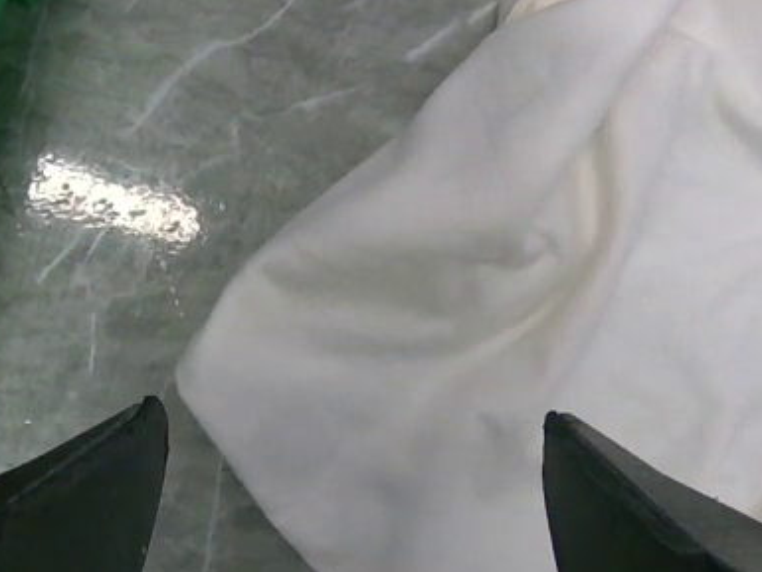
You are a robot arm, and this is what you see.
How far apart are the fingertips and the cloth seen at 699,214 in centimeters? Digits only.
21.4
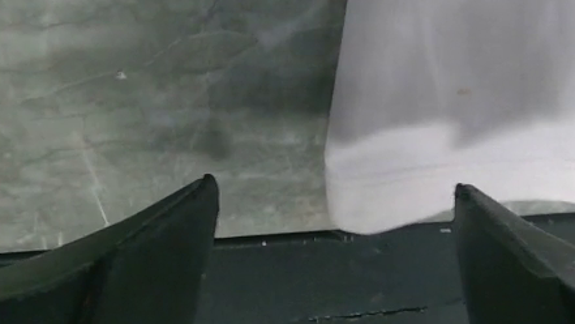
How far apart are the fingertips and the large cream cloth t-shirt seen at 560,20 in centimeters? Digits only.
7.9
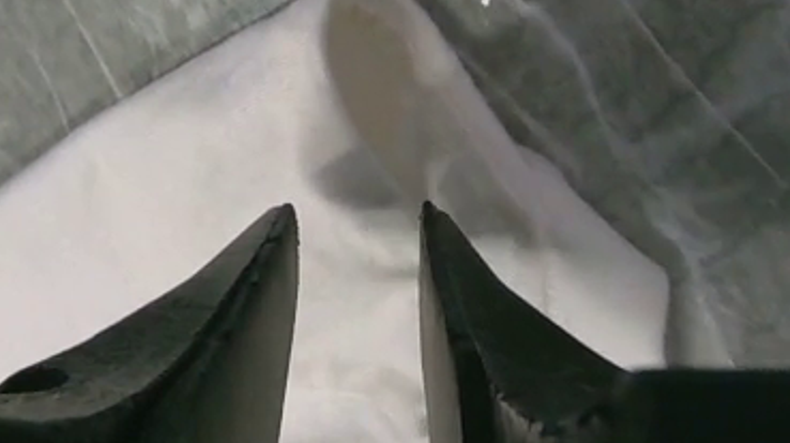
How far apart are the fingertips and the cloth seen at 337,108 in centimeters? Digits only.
2.3
